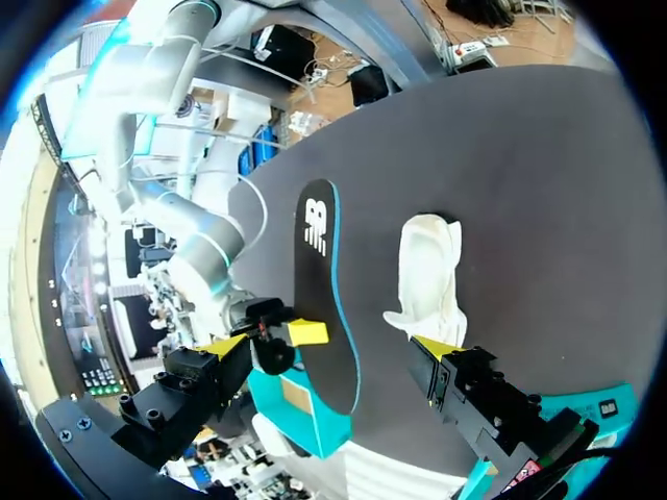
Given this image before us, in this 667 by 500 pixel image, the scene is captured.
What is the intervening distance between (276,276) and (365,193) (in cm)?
41.2

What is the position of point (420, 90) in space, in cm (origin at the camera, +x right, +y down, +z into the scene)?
(18.8, -34.9, 34.0)

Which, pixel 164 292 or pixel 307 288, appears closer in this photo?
pixel 307 288

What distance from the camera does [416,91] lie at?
346 millimetres

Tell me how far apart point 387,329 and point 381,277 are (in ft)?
0.379

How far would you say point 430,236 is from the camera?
10.99 inches

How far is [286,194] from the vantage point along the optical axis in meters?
0.649

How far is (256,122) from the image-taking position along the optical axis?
1714mm

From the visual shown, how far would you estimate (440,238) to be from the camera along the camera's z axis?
278mm

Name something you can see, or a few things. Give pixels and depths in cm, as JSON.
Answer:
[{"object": "insole", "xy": [319, 281], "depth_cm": 21.0}]

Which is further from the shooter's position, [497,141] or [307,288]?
[497,141]

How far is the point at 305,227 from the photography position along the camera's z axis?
224 mm

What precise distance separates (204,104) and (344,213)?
2.703m

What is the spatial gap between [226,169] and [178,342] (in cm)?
310.2

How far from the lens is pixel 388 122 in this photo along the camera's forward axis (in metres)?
0.404

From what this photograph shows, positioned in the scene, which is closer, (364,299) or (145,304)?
(364,299)

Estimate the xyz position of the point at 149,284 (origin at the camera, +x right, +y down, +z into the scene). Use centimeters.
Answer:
(-246.7, 40.1, 222.1)

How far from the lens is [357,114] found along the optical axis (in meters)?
0.451
